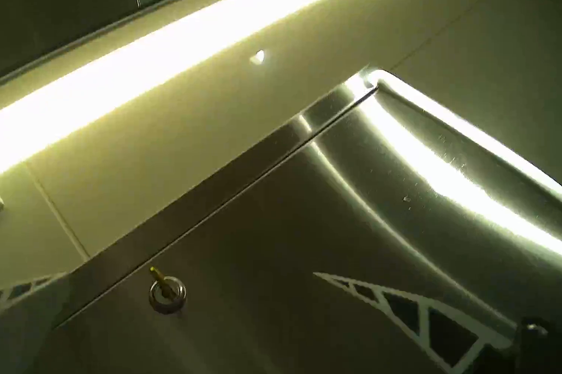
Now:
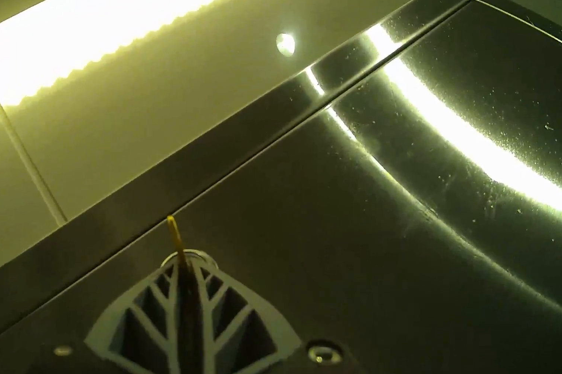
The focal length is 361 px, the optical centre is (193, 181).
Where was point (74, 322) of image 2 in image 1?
[97, 322]
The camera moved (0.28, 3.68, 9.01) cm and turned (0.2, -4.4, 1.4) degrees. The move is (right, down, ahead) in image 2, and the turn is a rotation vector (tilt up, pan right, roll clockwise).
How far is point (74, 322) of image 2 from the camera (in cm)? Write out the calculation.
In image 1: (97, 322)
Lens distortion: small
Without the rotation = (97, 322) rotated by (-0.2, 4.4, -1.4) degrees = (129, 323)
Disparity in x = 129 - 74 = 55 px
Pixels from centre = 129 - 193 = -64 px
Depth = (focal length * move right - pixels from centre * move ahead) / disparity = (361 * 0.28 - (-64) * 9.01) / 55 = (101.08 - (-576.64)) / 55 = 677.72 / 55 = 12.3 cm
